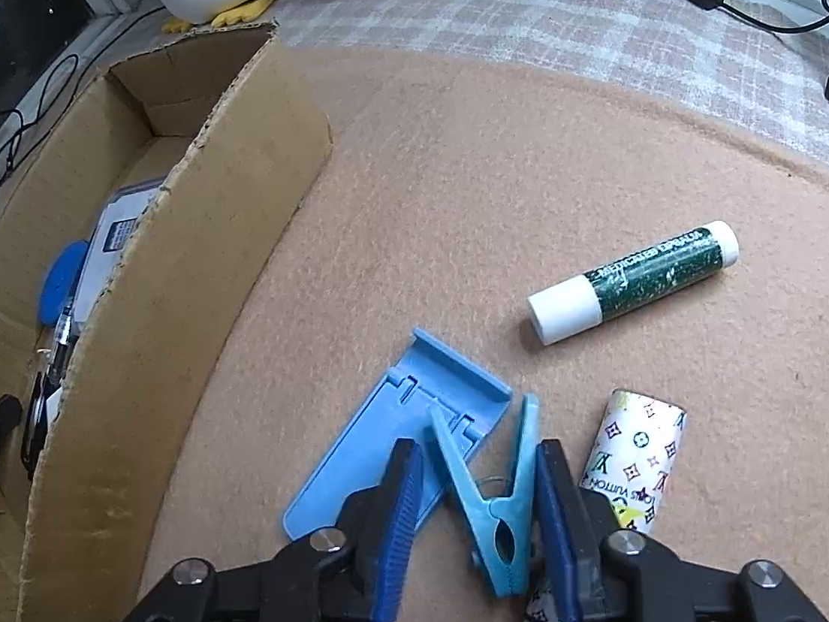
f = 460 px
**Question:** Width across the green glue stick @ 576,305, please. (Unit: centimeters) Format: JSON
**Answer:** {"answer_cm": 1.5}

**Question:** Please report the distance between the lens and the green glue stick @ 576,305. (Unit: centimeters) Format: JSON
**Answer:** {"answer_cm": 12.9}

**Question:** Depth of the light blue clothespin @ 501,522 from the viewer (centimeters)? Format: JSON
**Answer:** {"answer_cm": 11.2}

